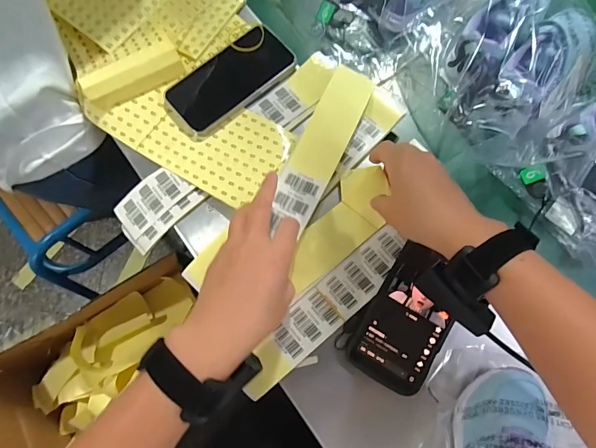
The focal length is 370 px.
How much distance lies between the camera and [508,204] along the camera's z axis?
1.441 feet

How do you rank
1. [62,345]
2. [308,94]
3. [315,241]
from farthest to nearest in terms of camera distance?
[62,345], [308,94], [315,241]

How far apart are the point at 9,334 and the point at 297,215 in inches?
40.78

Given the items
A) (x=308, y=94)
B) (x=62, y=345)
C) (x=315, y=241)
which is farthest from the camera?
(x=62, y=345)

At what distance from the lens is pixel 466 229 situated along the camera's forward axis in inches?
11.68

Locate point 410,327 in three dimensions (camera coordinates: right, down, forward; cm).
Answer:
(11.8, 10.7, 37.3)

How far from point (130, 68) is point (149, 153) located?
105mm

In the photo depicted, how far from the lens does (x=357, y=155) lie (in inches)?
17.18

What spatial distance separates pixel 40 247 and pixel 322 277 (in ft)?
1.770

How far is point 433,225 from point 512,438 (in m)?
0.199

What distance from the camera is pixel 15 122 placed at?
0.453 meters

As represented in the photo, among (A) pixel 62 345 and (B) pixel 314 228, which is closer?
(B) pixel 314 228

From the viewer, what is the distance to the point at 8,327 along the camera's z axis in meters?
1.040

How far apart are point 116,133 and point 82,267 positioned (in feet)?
1.386

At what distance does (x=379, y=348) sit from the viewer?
37.0 cm

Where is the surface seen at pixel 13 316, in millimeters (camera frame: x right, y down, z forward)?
(-786, 261, 1062)

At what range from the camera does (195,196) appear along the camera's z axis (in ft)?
1.433

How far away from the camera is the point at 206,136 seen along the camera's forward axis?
45.8cm

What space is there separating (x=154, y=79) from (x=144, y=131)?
0.216 ft

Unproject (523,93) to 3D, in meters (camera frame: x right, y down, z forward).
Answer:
(0.255, -0.146, 0.412)

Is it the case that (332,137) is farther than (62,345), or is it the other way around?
(62,345)

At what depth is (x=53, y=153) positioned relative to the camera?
1.583 ft

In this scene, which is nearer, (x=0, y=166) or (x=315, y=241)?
(x=315, y=241)
